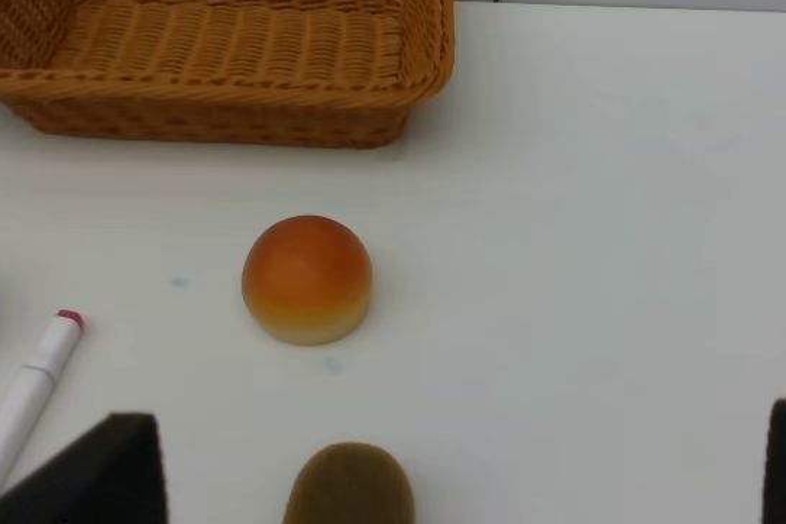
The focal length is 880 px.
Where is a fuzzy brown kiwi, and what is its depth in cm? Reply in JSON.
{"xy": [349, 516], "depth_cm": 34.6}
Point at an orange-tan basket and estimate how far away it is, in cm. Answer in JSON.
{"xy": [157, 26], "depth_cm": 62.1}
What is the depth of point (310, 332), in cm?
43.6
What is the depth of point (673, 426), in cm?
42.8
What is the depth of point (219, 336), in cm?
45.2
